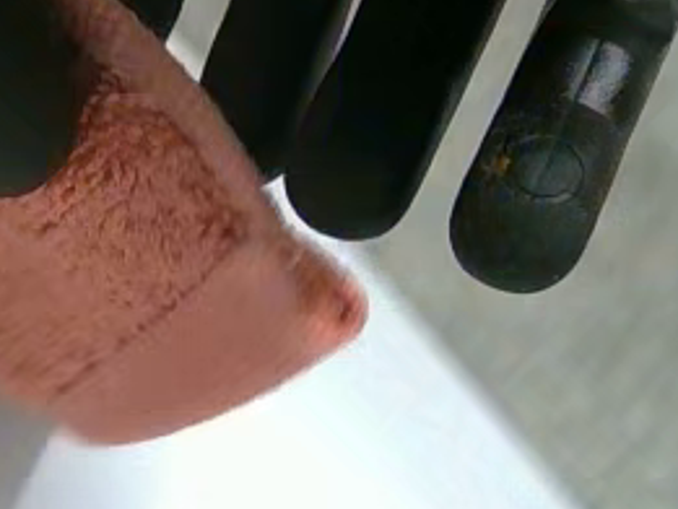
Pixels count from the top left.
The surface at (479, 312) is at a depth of sixty-five centimetres.
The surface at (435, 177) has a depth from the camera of sixty-four centimetres.
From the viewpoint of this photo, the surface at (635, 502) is sixty-six centimetres away.
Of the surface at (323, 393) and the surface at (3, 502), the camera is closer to the surface at (3, 502).
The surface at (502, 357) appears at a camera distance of sixty-five centimetres.
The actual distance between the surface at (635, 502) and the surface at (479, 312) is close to fifteen centimetres.
